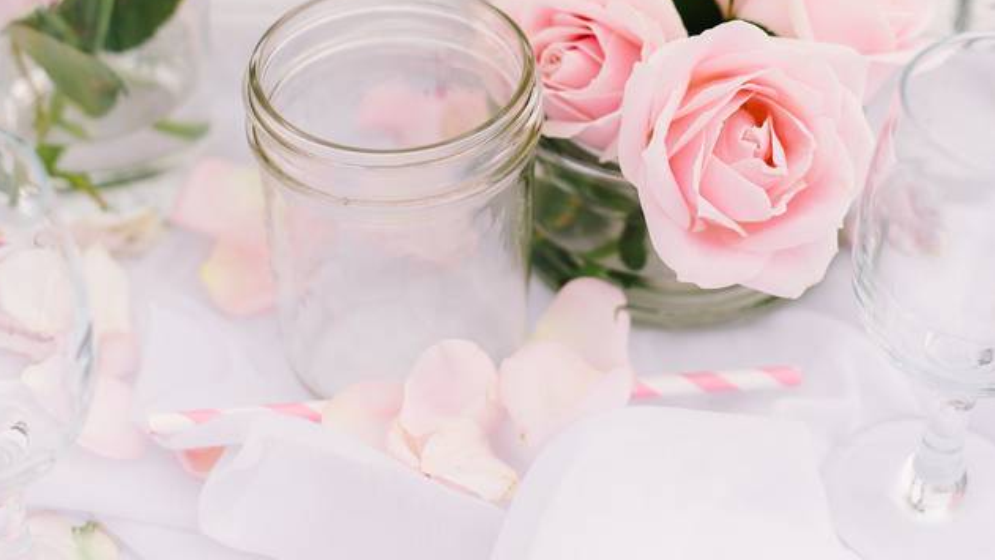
Input: How far from the camera would you say the pink striped paper straw at x=642, y=395 is?
Output: About 736 millimeters
Input: Range to the glass mason jar at x=393, y=177?
Output: About 702 millimeters
Input: Tell me the distance between the camera and the bouquet of pink roses at x=705, y=79.
Output: About 690 millimeters
Input: How wide do my fingers need to spread to hold the pink striped paper straw at x=642, y=395?
Output: About 6 millimeters
Input: Let me know the length of the pink striped paper straw at x=642, y=395.
Output: About 200 millimeters
Input: So how far is the pink striped paper straw at x=642, y=395 from the bouquet of pink roses at x=705, y=79?
Output: About 108 millimeters
